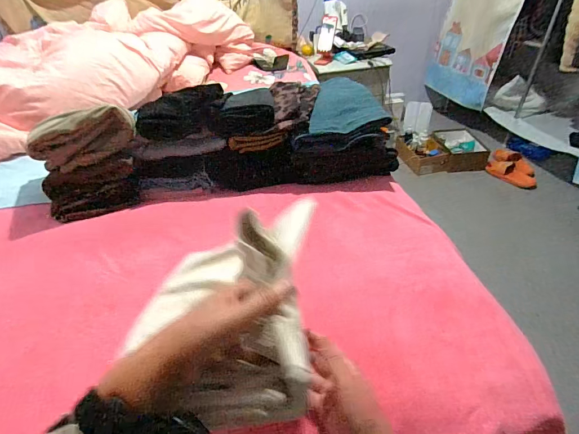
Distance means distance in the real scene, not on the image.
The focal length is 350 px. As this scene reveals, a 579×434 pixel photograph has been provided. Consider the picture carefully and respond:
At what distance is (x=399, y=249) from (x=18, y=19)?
6.455 feet

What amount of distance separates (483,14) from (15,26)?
2.362m

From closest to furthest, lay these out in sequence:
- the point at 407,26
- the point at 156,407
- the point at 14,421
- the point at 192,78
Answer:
1. the point at 156,407
2. the point at 14,421
3. the point at 192,78
4. the point at 407,26

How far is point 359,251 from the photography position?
26.25 inches

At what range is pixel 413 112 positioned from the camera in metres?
2.029

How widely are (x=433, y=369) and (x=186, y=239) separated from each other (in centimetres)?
54.7

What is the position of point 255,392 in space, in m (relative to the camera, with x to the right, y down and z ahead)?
(-0.030, 0.159, 0.311)

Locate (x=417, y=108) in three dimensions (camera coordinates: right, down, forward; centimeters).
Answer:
(74.9, -63.7, 201.6)

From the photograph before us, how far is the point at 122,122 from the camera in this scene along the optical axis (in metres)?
0.811

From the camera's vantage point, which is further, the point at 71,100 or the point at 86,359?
the point at 71,100

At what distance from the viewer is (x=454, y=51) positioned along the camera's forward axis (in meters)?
2.107

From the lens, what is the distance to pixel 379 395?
45.5 centimetres

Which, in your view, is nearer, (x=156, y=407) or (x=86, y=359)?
(x=156, y=407)

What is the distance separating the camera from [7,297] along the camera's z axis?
622 mm

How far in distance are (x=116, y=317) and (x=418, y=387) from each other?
0.499 metres

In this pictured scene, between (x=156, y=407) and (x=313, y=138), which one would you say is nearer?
(x=156, y=407)

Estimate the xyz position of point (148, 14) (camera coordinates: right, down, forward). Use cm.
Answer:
(-60.3, -87.1, 148.0)

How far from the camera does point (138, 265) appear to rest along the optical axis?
70.6 cm

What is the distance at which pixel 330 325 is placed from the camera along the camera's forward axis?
542 millimetres

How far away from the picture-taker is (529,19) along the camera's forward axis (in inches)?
67.21

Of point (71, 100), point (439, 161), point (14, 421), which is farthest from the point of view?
point (439, 161)

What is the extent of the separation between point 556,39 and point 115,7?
2036mm

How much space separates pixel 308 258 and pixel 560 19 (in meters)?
1.811
